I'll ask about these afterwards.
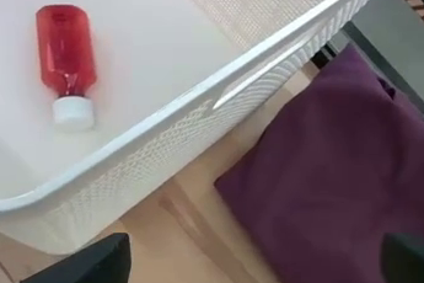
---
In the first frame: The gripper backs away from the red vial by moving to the right.
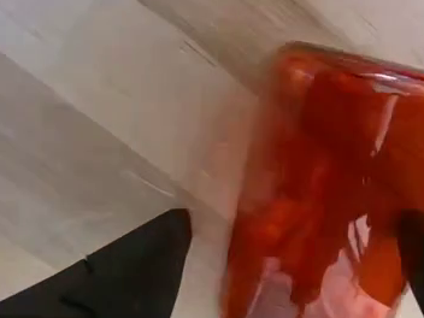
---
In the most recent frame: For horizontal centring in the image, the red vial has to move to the left.
